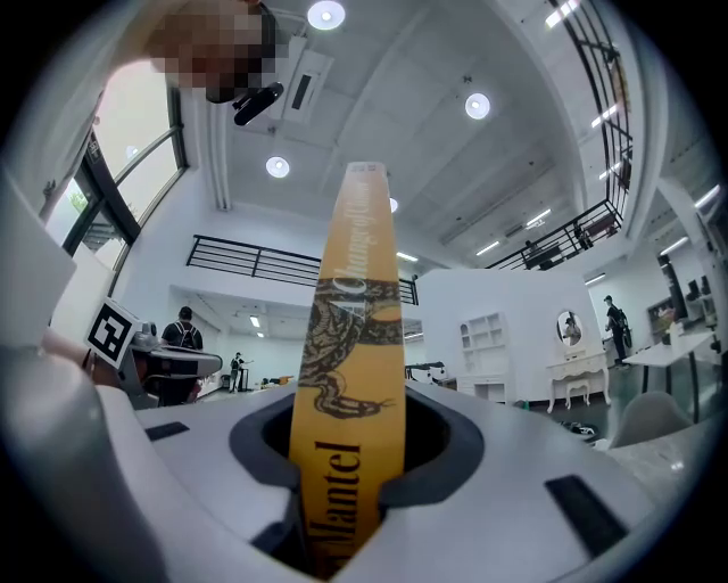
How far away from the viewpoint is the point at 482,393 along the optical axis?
8.377ft

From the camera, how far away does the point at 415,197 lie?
4.67 metres

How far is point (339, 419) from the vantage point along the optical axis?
0.227ft

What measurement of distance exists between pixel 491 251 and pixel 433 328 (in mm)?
5148

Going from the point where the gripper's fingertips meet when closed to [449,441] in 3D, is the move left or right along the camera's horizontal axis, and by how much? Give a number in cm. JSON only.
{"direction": "right", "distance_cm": 5.1}

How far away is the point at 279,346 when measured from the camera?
23.152 feet

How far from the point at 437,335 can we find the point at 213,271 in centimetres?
511.4

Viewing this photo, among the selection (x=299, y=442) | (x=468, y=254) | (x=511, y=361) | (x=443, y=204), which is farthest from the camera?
(x=468, y=254)

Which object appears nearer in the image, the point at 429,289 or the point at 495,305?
the point at 495,305

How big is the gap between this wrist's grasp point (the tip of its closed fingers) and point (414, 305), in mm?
4833

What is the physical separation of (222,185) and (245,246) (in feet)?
5.02

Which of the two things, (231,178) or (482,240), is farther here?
(482,240)

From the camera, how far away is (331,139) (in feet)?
10.25

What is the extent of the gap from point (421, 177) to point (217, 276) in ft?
17.82

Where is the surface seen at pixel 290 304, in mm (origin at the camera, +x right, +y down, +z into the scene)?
(-1394, 209, 3264)

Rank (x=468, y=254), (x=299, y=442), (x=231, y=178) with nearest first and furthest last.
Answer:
1. (x=299, y=442)
2. (x=231, y=178)
3. (x=468, y=254)

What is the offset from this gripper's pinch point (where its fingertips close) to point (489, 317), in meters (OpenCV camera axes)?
(2.502, 0.393, 2.739)

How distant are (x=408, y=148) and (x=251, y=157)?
3924mm

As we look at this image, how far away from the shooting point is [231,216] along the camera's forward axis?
3379 mm

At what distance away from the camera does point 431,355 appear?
396.6cm

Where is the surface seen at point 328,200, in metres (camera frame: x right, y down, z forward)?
(-0.946, -2.705, 4.575)

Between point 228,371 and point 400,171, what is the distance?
30.917 ft

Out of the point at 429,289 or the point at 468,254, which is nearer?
the point at 429,289

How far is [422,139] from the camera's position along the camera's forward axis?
3.08 meters

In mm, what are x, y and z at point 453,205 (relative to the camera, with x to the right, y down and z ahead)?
(3016, -2888, 4827)

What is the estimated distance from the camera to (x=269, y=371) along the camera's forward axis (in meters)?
6.53

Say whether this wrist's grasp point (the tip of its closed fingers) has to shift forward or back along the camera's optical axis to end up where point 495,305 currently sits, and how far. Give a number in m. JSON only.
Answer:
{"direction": "forward", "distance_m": 2.709}
